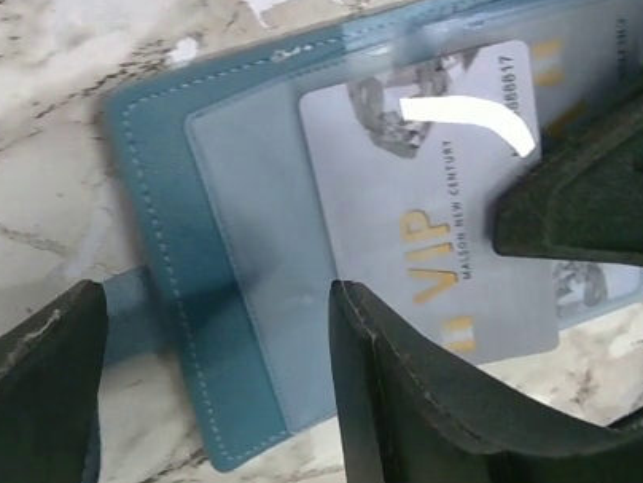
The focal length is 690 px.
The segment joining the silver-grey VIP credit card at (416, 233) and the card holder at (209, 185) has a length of 5 cm.
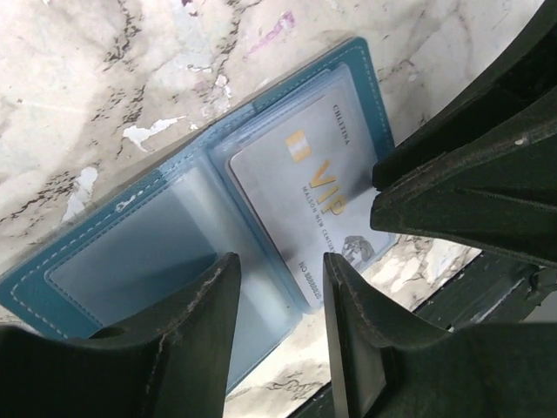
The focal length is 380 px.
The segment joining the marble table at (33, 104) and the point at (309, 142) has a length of 9 cm.
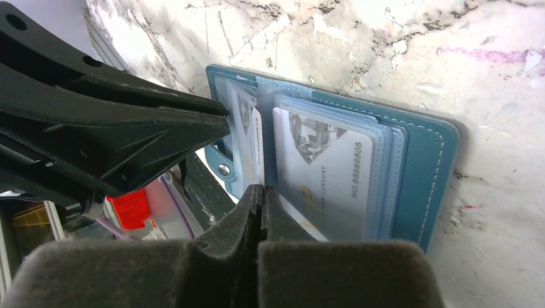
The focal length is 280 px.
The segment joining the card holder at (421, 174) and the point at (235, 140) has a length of 12 cm.
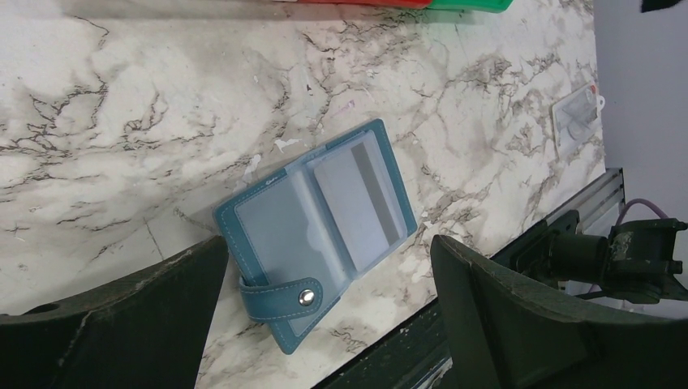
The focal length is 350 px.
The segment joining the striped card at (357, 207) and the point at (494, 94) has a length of 24 cm.
